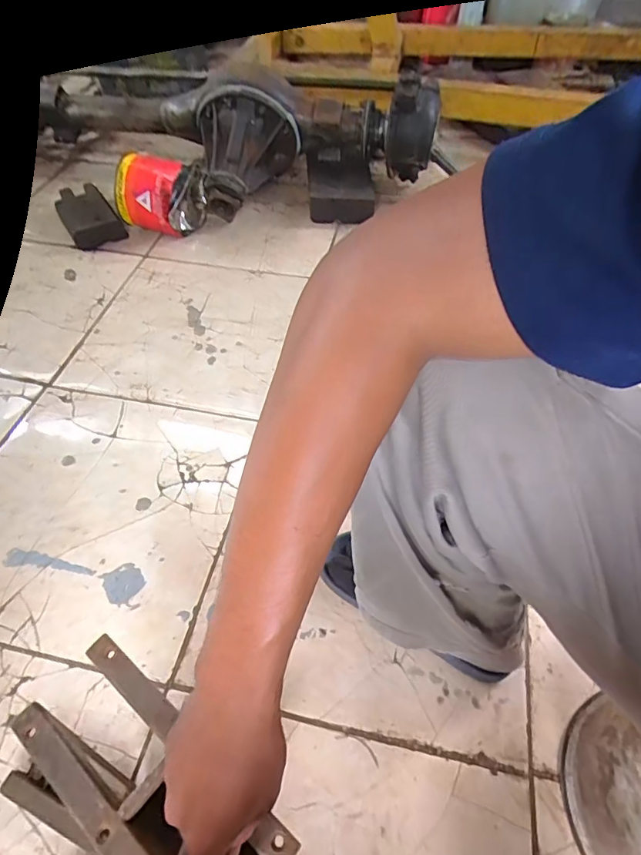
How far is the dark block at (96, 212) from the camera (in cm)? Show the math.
Opposite edges: (65, 188), (100, 247)
Actual size ~ 15.8 cm
Size in the image = sqrt((100 - 65)**2 + (247 - 188)**2) = 69 px
Focal length ~ 490 px
Distance = focal length * actual size / size in the image = 490 * 15.8 / 69 = 112.2 cm
